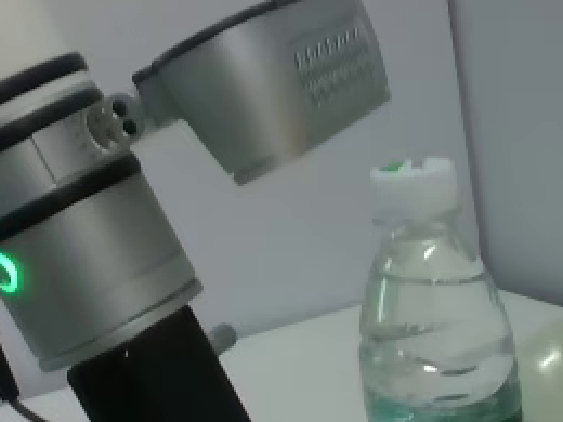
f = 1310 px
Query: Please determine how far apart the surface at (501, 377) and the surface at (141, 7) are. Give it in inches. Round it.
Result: 19
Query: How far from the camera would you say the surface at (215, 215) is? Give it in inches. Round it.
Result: 37
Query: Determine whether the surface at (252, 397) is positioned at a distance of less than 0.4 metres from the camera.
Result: no
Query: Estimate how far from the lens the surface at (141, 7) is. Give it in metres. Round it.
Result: 0.89
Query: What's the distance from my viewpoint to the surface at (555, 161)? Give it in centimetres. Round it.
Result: 90
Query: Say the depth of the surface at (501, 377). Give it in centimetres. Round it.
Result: 48
